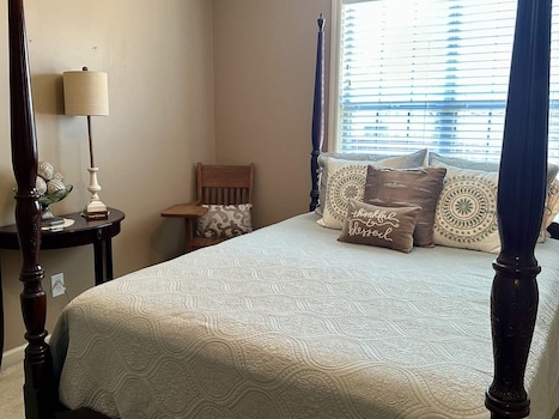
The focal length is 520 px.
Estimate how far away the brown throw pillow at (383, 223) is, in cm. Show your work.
Edges: (345, 218), (415, 230)
Actual size ≈ 33.6 cm
Size in the image = sqrt((415 - 345)^2 + (230 - 218)^2) = 71 px
Distance from the camera = focal length * actual size / size in the image = 520 * 33.6 / 71 = 246.1 cm
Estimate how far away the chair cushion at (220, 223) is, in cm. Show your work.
Edges: (196, 223), (251, 221)
Actual size ≈ 37.3 cm
Size in the image = sqrt((251 - 196)^2 + (223 - 221)^2) = 55 px
Distance from the camera = focal length * actual size / size in the image = 520 * 37.3 / 55 = 352.7 cm
